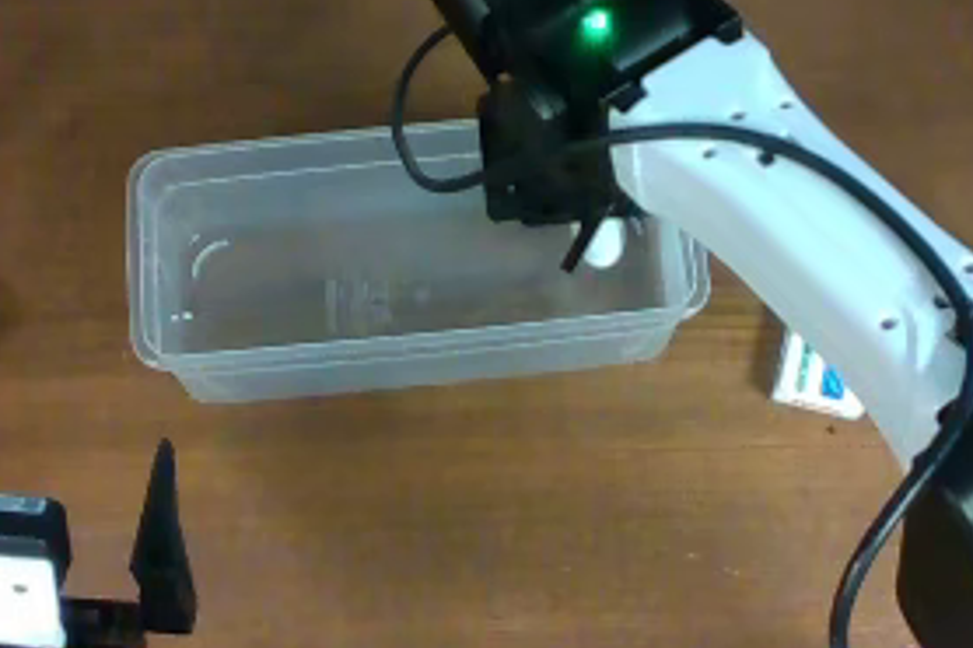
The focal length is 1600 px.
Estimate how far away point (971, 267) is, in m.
0.518
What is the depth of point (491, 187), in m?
0.781
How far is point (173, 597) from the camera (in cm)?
71.5
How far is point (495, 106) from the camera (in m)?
0.784
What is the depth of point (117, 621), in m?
0.691
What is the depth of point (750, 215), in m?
0.549
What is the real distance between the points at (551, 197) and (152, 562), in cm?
25.4
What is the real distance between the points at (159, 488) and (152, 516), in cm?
1.7
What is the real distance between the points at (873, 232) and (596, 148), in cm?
12.5
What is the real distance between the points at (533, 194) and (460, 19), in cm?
11.8
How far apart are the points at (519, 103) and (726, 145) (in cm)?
9.2
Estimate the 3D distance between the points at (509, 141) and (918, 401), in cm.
32.8
